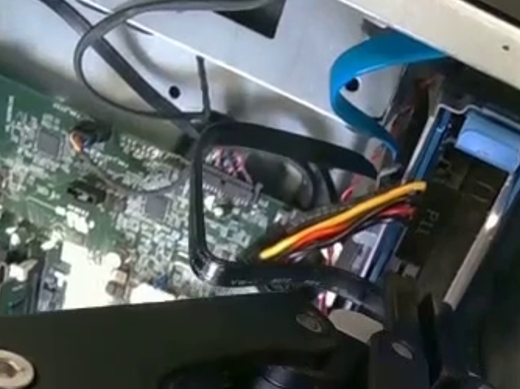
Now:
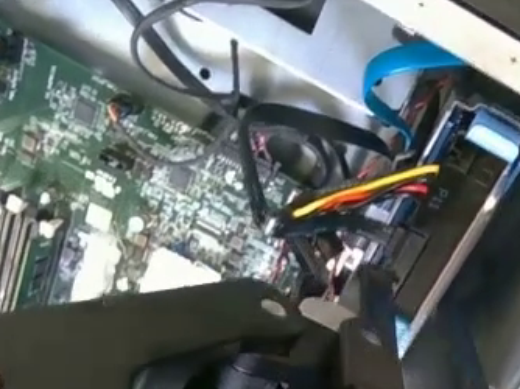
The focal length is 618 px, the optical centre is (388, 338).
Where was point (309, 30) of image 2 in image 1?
[270, 33]
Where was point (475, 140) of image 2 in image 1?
[467, 149]
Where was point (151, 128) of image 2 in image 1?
[121, 155]
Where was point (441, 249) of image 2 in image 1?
[437, 280]
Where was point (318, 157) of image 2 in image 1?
[303, 175]
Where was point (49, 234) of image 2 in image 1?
[21, 277]
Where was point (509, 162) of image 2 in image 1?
[511, 172]
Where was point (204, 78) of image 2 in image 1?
[174, 97]
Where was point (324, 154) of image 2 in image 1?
[309, 171]
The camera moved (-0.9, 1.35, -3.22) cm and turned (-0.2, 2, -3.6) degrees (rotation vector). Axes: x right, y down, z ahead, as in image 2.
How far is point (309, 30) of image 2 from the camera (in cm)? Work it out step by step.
In image 1: (270, 33)
Lens distortion: small
Without the rotation = (270, 33) rotated by (0.2, -2, 3.6) degrees = (267, 21)
Shift in x = 267 - 309 = -42 px
Pixels from centre = 267 - 388 = -121 px
Depth = (focal length * move right - pixels from centre * move ahead) / shift = (618 * (-0.9) - (-121) * (-3.22)) / (-42) = (-556.2 - 389.62) / (-42) = -945.82 / (-42) = 22.5 cm
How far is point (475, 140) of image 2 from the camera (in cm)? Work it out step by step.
In image 1: (467, 149)
Lens distortion: small
Without the rotation = (467, 149) rotated by (0.2, -2, 3.6) degrees = (457, 152)
Shift in x = 457 - 475 = -18 px
Pixels from centre = 457 - 388 = 69 px
Depth = (focal length * move right - pixels from centre * move ahead) / shift = (618 * (-0.9) - 69 * (-3.22)) / (-18) = (-556.2 - (-222.18)) / (-18) = -334.02 / (-18) = 18.6 cm
